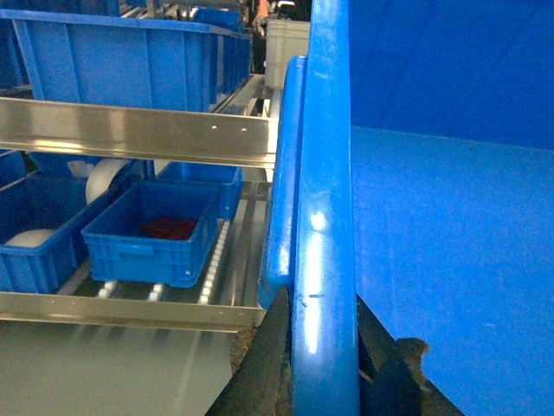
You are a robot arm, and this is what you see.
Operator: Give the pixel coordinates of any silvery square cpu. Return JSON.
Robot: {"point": null}
